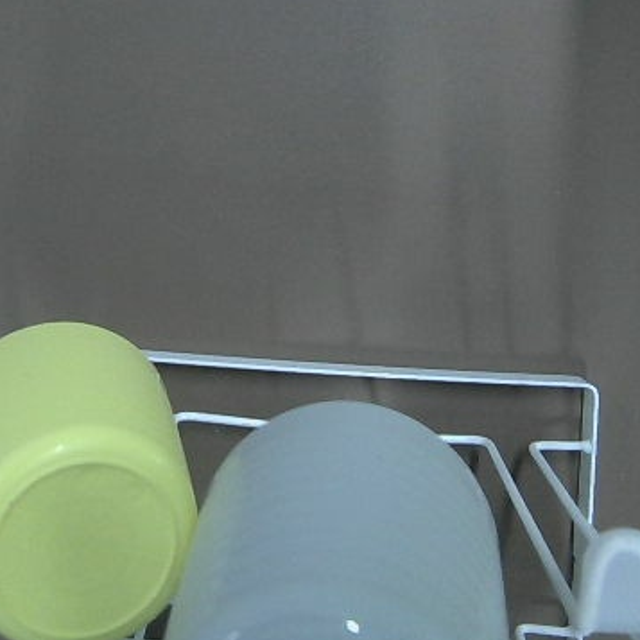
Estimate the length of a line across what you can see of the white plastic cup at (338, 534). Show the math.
Physical size ≈ 6.4 cm
Opposite edges: (196, 534), (495, 534)
Apparent size = 495 - 196 = 299 px
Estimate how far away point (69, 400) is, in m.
0.209
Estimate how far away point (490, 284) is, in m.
0.348
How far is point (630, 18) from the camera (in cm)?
33.9
